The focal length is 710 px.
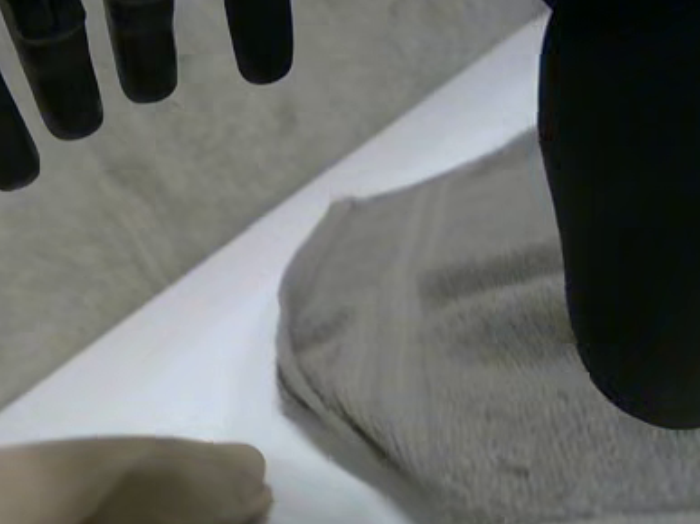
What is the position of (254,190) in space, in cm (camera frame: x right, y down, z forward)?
(-9.7, -7.1, 71.6)

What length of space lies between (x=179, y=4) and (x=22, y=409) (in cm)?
39.7

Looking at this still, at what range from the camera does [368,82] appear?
0.81 m

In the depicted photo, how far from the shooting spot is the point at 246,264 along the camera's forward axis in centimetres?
59.0

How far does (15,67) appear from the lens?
0.57m

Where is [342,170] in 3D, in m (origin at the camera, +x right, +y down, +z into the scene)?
(-0.009, -0.092, 0.733)

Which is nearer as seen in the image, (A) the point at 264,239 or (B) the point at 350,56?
(A) the point at 264,239

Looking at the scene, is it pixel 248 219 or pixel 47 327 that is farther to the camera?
pixel 248 219

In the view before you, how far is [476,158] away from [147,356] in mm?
280

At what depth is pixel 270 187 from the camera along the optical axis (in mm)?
729

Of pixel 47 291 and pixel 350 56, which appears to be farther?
pixel 350 56

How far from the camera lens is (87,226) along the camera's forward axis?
60.8 cm

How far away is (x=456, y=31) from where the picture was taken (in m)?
0.91

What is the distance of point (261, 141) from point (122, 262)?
19.4cm

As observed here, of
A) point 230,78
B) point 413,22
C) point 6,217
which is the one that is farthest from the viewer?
point 413,22

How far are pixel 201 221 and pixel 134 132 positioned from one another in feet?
0.34

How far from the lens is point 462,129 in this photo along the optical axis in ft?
2.10

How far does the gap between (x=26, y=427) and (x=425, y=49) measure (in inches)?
24.53

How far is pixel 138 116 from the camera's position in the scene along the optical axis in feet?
2.11

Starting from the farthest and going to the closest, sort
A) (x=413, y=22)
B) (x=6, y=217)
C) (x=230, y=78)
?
(x=413, y=22) → (x=230, y=78) → (x=6, y=217)

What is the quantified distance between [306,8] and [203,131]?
0.614 ft

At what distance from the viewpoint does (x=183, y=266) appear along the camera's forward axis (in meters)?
0.67

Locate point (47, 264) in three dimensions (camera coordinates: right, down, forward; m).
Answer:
(-0.258, 0.002, 0.585)
